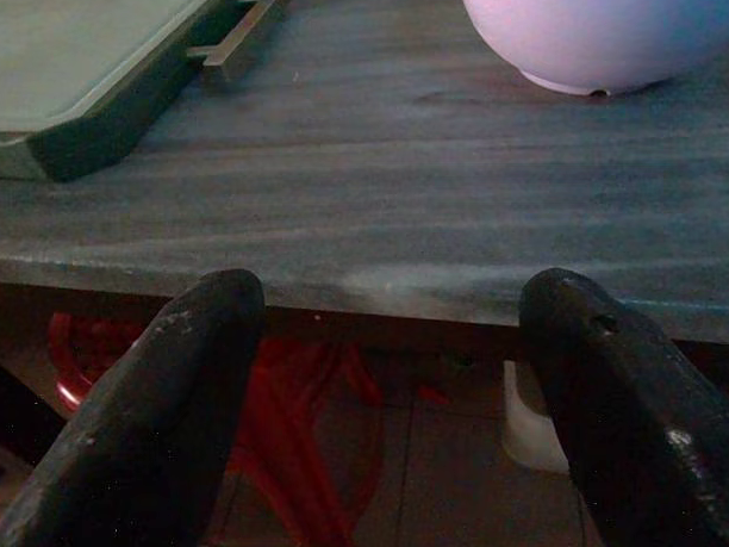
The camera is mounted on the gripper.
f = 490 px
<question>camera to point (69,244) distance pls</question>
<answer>Close to 18 centimetres.</answer>
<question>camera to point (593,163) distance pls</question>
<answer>Close to 18 centimetres.</answer>
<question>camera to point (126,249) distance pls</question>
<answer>Close to 17 centimetres.</answer>
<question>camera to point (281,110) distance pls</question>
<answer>Close to 23 centimetres.</answer>
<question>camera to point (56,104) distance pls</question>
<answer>Close to 21 centimetres.</answer>
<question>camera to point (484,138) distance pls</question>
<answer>Close to 20 centimetres.</answer>
